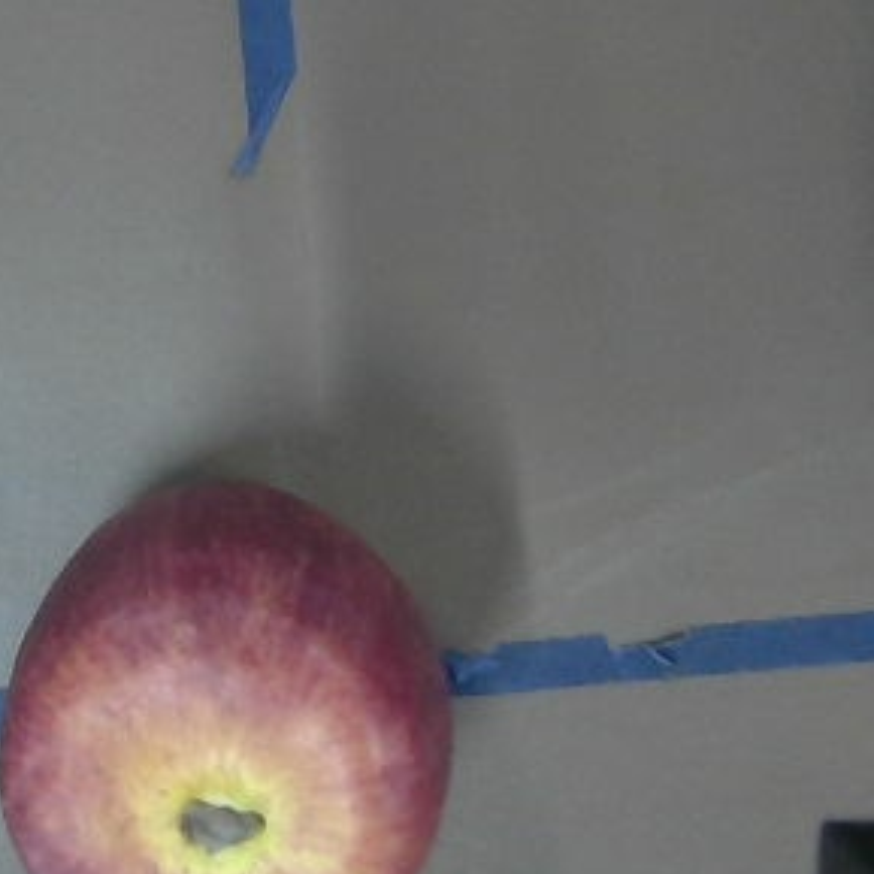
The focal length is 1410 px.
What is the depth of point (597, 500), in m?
0.253
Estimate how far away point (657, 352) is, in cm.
25.1
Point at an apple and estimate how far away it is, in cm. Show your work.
Position in the image: (225, 733)
Endpoints: (26, 635), (432, 838)
Size in pixels = sqrt((432 - 26)^2 + (838 - 635)^2) = 454 px
True size ≈ 6.8 cm
Distance = focal length * true size / size in pixels = 1410 * 6.8 / 454 = 21.1 cm
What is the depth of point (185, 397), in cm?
25.2
